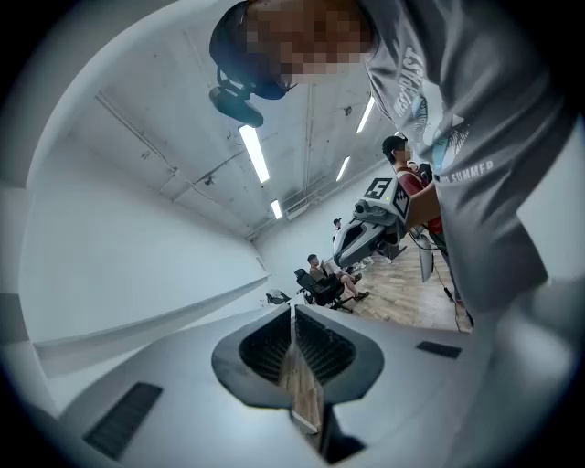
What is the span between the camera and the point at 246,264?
3.31m

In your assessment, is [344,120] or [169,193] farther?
[344,120]

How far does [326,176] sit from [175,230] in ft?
16.91

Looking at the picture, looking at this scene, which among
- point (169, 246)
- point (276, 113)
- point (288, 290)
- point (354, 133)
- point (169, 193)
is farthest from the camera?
point (288, 290)

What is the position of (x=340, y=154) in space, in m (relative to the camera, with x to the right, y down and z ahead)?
(1.674, -2.912, 4.275)

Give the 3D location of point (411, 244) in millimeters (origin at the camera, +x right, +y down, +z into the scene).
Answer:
(2697, 174, 2556)

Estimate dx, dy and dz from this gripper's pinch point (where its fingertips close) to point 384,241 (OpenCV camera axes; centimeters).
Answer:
(15.5, -4.5, 11.0)

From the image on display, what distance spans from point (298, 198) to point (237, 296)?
3.90 m

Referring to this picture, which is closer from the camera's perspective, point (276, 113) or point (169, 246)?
point (169, 246)

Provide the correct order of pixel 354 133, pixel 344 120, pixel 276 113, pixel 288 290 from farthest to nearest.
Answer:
pixel 288 290 → pixel 354 133 → pixel 344 120 → pixel 276 113

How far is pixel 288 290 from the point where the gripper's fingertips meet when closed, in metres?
5.24

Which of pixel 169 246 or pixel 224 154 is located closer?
pixel 169 246

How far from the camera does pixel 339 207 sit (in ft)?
17.82

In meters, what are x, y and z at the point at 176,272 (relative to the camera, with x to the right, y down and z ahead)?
(-1.162, 0.362, 1.122)

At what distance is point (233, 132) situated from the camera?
5.905 ft

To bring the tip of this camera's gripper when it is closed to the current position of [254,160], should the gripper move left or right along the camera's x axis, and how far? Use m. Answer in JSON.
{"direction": "left", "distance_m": 0.589}

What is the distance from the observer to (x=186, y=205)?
6.810 ft

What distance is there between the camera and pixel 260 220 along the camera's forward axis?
4.83 m

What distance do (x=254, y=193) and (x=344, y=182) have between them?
148.41 inches

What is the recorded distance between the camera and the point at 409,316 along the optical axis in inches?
44.16

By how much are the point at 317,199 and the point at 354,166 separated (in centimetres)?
239.1

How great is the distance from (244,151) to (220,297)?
7.153 feet

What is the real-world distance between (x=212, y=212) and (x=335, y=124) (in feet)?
12.27

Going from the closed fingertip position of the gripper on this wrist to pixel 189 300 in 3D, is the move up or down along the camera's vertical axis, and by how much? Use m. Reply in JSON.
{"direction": "down", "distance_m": 0.553}

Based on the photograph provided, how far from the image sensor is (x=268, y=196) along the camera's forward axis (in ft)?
12.90

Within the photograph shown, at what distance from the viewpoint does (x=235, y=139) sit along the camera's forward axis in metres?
1.92

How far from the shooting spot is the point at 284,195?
4420mm
